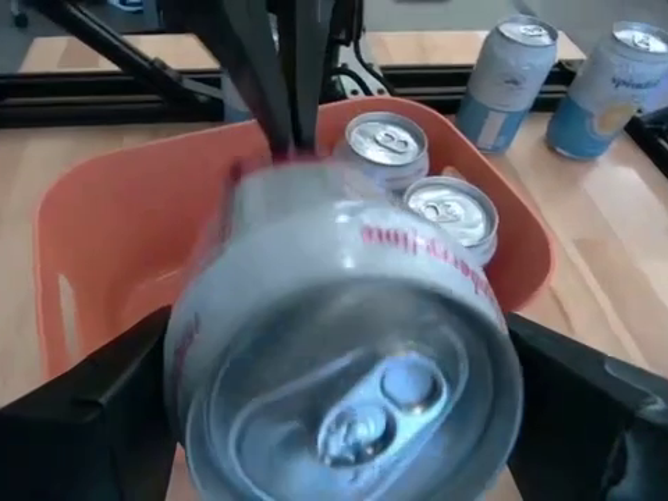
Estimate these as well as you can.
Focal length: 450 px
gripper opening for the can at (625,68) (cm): 6.4
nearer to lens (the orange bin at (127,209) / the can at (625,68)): orange bin
